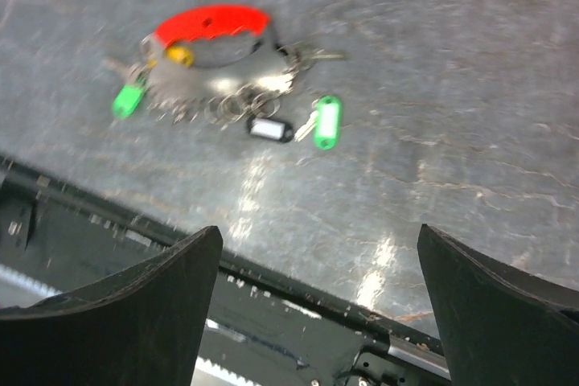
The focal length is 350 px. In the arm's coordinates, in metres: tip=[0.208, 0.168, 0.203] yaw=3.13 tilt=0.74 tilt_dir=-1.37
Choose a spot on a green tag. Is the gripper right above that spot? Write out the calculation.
Green tag: at (127, 100)
Where the gripper would land: (358, 180)
Gap right in the image ~ -0.236 m
Gap up in the image ~ 0.081 m
Image right, in the arm's axes = (cos(yaw), sin(yaw)) = (cos(3.13), sin(3.13)) = (-1.000, 0.012)
Image up, in the arm's axes = (-sin(yaw), cos(yaw)) = (-0.012, -1.000)
Move = gap right * image right + gap up * image up = -0.236 * (-1.000, 0.012) + 0.081 * (-0.012, -1.000) = (0.235, -0.084) m
New position = tip + move = (0.208, 0.168) + (0.235, -0.084) = (0.443, 0.084) m
Length of the move = sqrt(0.235**2 + (-0.084)**2) = 0.250 m
Lined up (within 0.02 m)? 0.250 >= 0.02, so no
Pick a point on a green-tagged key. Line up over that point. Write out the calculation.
Green-tagged key: at (328, 106)
Where the gripper would land: (358, 180)
Gap right in the image ~ -0.028 m
Gap up in the image ~ 0.070 m
Image right, in the arm's axes = (cos(yaw), sin(yaw)) = (cos(3.13), sin(3.13)) = (-1.000, 0.012)
Image up, in the arm's axes = (-sin(yaw), cos(yaw)) = (-0.012, -1.000)
Move = gap right * image right + gap up * image up = -0.028 * (-1.000, 0.012) + 0.070 * (-0.012, -1.000) = (0.027, -0.070) m
New position = tip + move = (0.208, 0.168) + (0.027, -0.070) = (0.235, 0.098) m
Length of the move = sqrt(0.027**2 + (-0.070)**2) = 0.075 m
Lined up before the move (within 0.02 m)? 0.075 >= 0.02, so no
